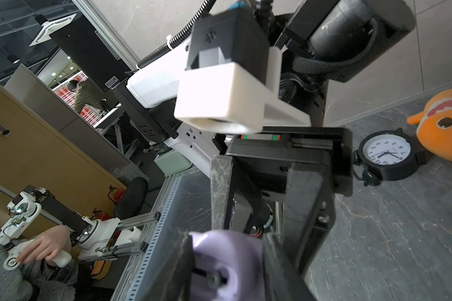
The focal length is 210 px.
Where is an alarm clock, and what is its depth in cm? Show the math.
Position in the image: (390, 156)
Edge pixels: (381, 131), (393, 180)
Size in pixels = sqrt((393 - 381)^2 + (180 - 131)^2) = 50 px
Actual size ≈ 10.8 cm
Distance from the camera = focal length * actual size / size in pixels = 210 * 10.8 / 50 = 45.4 cm
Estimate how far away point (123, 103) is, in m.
0.352
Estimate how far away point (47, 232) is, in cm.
68.2
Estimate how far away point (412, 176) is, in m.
0.420
